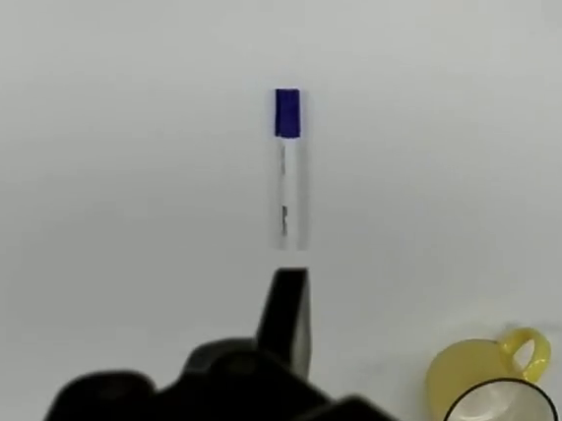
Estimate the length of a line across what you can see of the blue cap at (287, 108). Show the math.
Physical size: about 3.8 cm
Endpoints: (287, 89), (287, 138)
Size in pixels = 138 - 89 = 49 px
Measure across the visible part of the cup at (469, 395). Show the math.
Physical size: about 9.5 cm
Endpoints: (427, 401), (540, 387)
Size in pixels = sqrt((540 - 427)^2 + (401 - 387)^2) = 114 px
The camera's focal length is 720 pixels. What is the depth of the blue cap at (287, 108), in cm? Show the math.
Depth = focal length * physical size / size in pixels = 720 * 3.8 / 49 = 55.8 cm
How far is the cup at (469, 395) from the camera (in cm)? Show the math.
Depth = focal length * physical size / size in pixels = 720 * 9.5 / 114 = 60.0 cm
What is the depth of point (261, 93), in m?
0.564
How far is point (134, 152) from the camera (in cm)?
56.3
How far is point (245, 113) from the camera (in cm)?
56.6
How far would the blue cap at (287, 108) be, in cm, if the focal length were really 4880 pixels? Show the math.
Depth = focal length * physical size / size in pixels = 4880 * 3.8 / 49 = 378.4 cm
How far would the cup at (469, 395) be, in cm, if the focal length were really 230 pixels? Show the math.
Depth = focal length * physical size / size in pixels = 230 * 9.5 / 114 = 19.2 cm
